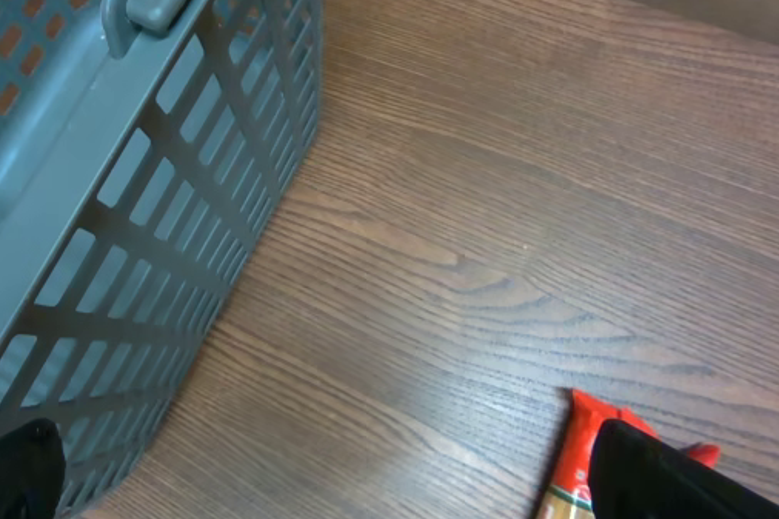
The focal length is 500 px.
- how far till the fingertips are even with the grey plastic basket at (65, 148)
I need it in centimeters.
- Estimated 6.0 centimeters.
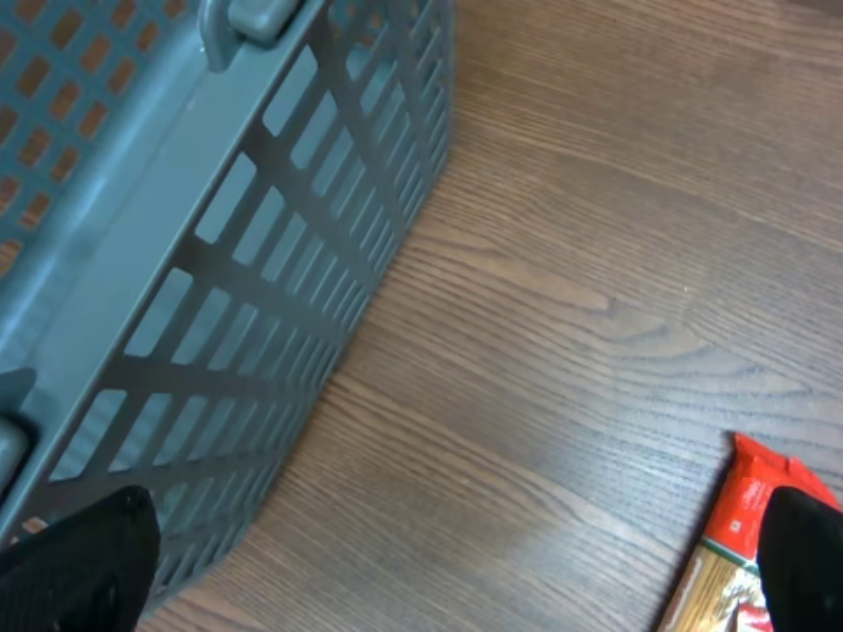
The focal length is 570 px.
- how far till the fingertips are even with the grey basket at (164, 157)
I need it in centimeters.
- Estimated 5.0 centimeters.
